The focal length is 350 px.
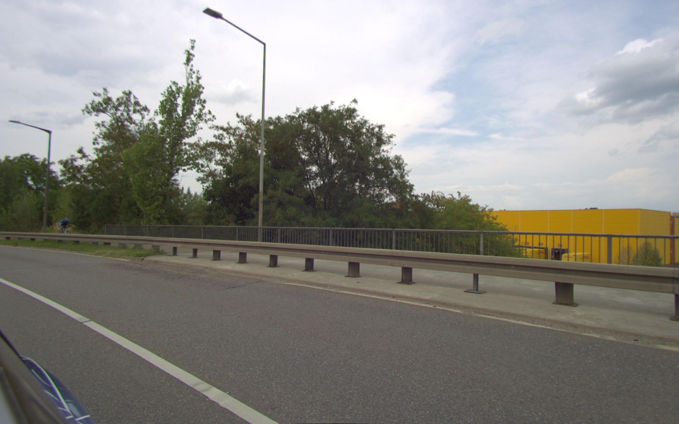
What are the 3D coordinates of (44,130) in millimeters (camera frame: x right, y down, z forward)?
(-23303, -6313, 28372)

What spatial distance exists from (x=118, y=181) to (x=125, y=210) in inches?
179

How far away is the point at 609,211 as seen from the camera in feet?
253

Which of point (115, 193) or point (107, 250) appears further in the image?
point (115, 193)

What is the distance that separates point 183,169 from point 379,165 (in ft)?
36.5

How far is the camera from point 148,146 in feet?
60.8

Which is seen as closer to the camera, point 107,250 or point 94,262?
point 94,262

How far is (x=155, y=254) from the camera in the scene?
12.6m

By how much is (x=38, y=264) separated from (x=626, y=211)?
95325 millimetres

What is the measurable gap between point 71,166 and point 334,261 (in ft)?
64.9

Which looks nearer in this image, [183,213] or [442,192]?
[183,213]

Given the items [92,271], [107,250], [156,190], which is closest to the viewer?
[92,271]

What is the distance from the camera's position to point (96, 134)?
26176 millimetres

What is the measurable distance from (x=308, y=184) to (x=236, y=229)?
4944 mm

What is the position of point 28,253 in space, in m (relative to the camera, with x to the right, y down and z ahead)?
(-12.97, 1.75, 14.96)

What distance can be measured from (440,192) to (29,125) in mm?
36185

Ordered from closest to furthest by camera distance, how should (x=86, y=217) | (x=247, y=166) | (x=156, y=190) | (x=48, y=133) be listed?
1. (x=247, y=166)
2. (x=156, y=190)
3. (x=86, y=217)
4. (x=48, y=133)

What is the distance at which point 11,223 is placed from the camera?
3626cm

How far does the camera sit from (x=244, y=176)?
18.5 m

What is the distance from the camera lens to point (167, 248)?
14675 millimetres

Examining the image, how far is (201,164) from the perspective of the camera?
20.5 metres

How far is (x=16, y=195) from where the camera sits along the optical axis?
38.8 meters

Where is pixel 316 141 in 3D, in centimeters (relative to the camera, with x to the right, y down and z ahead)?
(-94, -350, 1841)
